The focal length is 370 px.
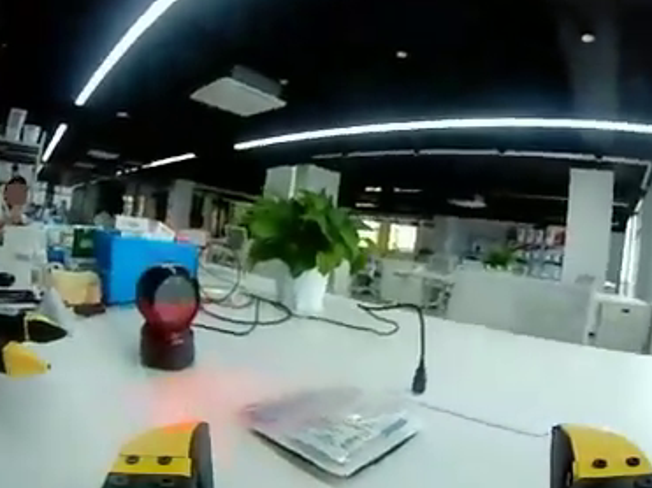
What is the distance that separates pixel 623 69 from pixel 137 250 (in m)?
3.47

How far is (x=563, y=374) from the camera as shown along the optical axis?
1.793 ft

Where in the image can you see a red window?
(169,318)

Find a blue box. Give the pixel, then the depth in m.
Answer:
(137, 262), 0.729 m

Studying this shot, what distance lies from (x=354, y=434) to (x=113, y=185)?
23.454 ft

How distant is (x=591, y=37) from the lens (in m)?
1.95

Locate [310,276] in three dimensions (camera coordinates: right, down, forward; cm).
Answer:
(-4.1, 8.3, 96.0)

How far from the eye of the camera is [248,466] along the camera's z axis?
0.895 ft

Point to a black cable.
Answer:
[420,380]

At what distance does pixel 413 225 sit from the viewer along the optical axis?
542.7 centimetres

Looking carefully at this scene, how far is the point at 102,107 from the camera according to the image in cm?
496.5

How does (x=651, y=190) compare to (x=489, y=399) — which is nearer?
(x=489, y=399)

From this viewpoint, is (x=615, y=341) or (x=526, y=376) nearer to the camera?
(x=526, y=376)

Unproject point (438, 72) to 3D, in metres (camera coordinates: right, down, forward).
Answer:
(1.010, -1.649, 3.173)

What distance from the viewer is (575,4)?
5.648ft

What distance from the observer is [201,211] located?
18.885ft

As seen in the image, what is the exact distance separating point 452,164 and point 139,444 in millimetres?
5578

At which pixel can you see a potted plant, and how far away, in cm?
(290, 241), 92.2 cm

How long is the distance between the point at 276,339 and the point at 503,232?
5150 mm

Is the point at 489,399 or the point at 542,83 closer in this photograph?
the point at 489,399

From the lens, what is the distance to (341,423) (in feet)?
1.13
